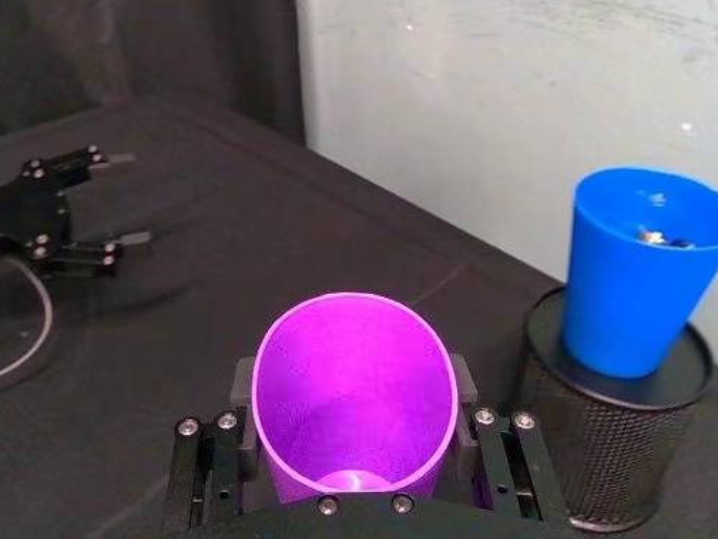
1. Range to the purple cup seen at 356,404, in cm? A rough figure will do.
17 cm
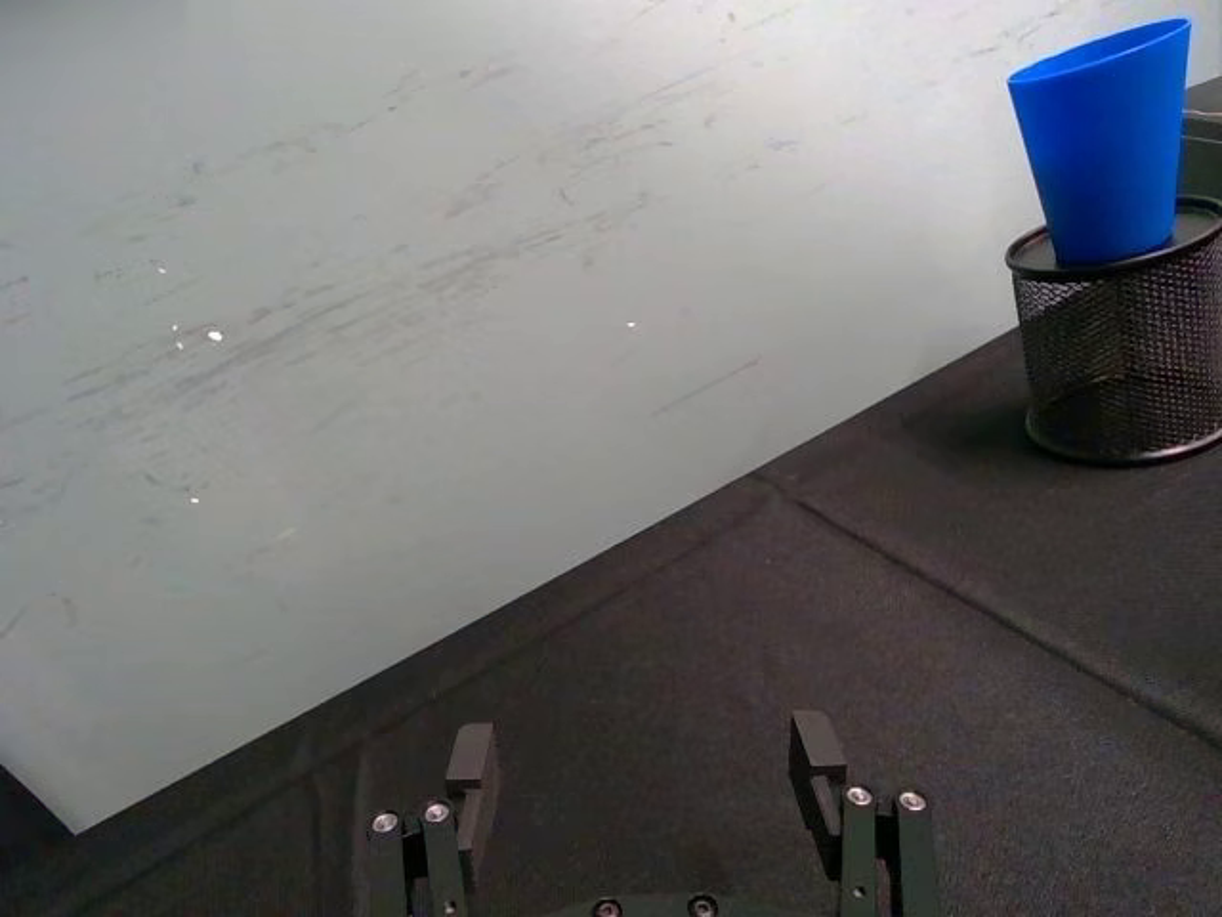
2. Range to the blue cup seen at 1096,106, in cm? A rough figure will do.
29 cm
